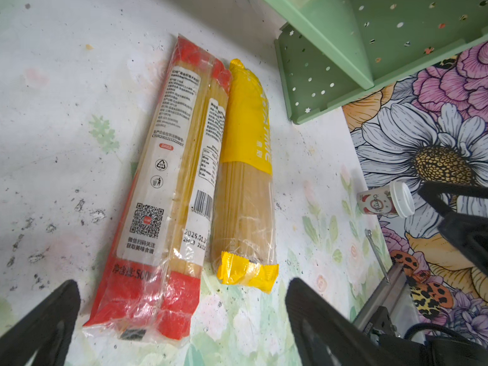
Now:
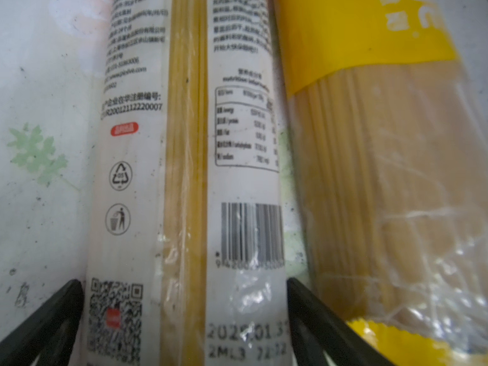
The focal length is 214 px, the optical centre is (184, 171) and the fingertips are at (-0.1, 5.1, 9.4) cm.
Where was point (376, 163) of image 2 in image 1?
[243, 197]
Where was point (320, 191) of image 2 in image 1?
[222, 205]
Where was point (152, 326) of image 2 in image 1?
[165, 225]
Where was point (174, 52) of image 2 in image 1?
[191, 126]
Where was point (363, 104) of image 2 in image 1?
[244, 176]
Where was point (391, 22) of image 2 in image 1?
[257, 153]
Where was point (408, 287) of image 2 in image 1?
[242, 240]
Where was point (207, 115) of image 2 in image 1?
[198, 156]
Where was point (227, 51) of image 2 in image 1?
[210, 136]
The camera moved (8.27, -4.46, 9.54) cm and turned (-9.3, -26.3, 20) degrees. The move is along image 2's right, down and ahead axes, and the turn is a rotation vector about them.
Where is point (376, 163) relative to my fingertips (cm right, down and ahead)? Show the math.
In image 1: (243, 197)
Lens distortion: small, but non-square pixels can throw off triangulation
Estimated depth ≈ 8.5 cm
Right of the camera = (x - centre x) · depth / focal length = (376 - 184) · 8.5 / 214 = 7.6 cm
Down from the camera = (y - centre y) · depth / focal length = (163 - 171) · 8.5 / 214 = -0.3 cm
Offset = (right, down, depth) - fingertips = (7.6, -0.3, 8.5) - (-0.1, 5.1, 9.4) = (7.7, -5.4, -0.9) cm
Is that point where the fingertips would close? no
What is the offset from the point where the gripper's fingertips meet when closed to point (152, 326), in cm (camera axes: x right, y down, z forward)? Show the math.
In image 1: (165, 225)
Lens distortion: small
Without the rotation = (165, 225) rotated by (9.3, 26.3, -20) degrees = (280, 178)
Disparity in y = 178 - 326 = -148 px
Pixels from centre = 178 - 171 = 7 px
Depth = (focal length · move down - pixels from centre · move ahead) / disparity = (214 · (-4.46) - 7 · 9.54) / (-148) = (-954.44 - 66.78) / (-148) = -1021.22 / (-148) = 6.9 cm
Right of the camera ≈ -1.0 cm
Down from the camera ≈ 4.7 cm
Offset = (right, down, depth) - fingertips = (-1.0, 4.7, 6.9) - (-0.1, 5.1, 9.4) = (-0.9, -0.4, -2.5) cm
Is that point where the fingertips would close? maybe
